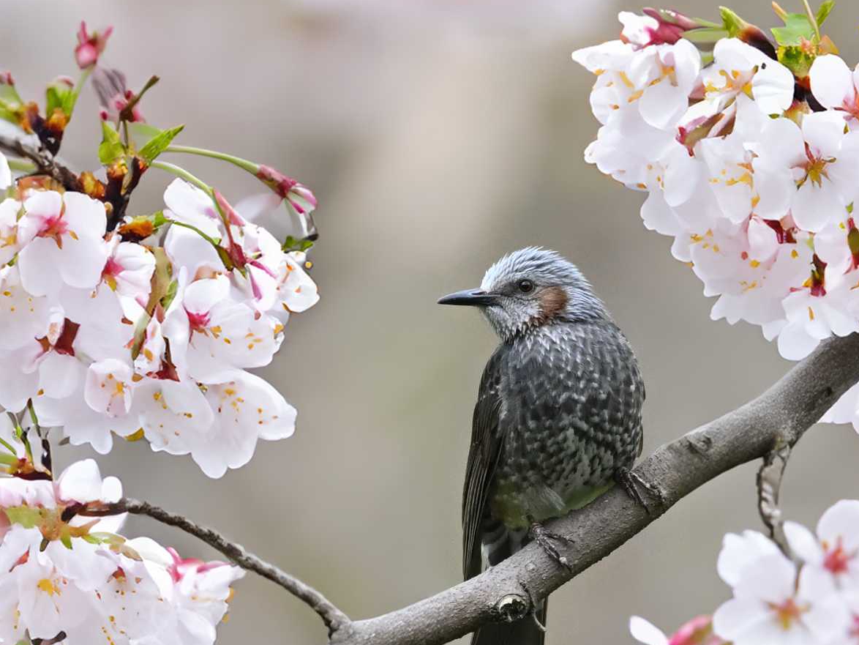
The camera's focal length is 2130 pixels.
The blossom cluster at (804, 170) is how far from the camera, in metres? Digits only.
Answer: 1.044
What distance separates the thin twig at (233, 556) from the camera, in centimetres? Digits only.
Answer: 107.9
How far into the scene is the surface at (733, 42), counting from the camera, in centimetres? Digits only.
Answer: 102.1
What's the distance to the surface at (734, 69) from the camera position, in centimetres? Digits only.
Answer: 102.8
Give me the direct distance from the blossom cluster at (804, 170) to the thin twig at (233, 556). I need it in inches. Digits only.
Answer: 13.5
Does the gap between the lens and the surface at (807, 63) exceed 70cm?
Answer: yes
